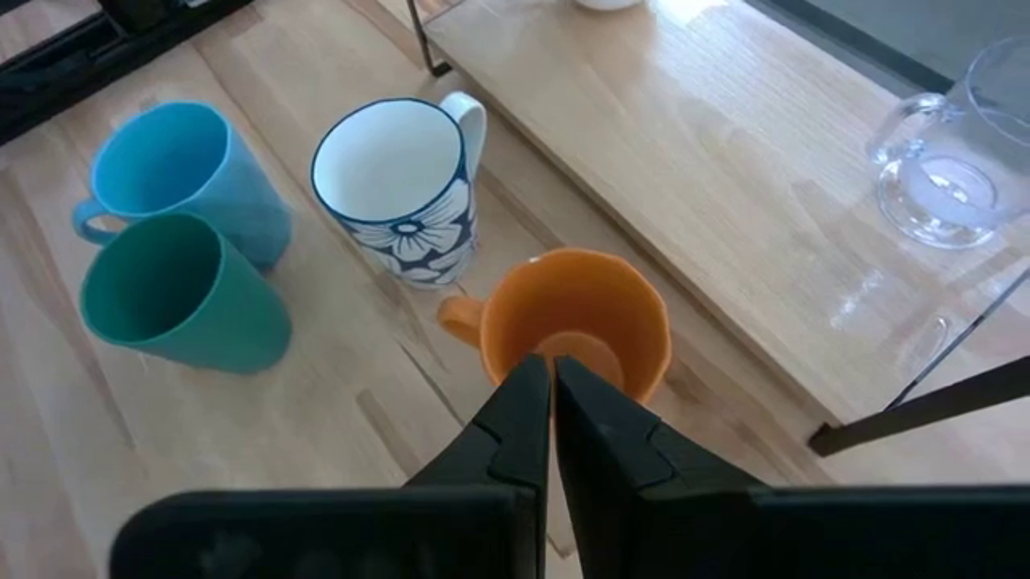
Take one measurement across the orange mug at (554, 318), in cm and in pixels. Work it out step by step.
Real size ~ 11.5 cm
Endpoints: (439, 305), (670, 331)
Size in pixels = sqrt((670 - 439)**2 + (331 - 305)**2) = 232 px
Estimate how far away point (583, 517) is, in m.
0.084
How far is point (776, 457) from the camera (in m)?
0.299
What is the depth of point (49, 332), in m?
0.382
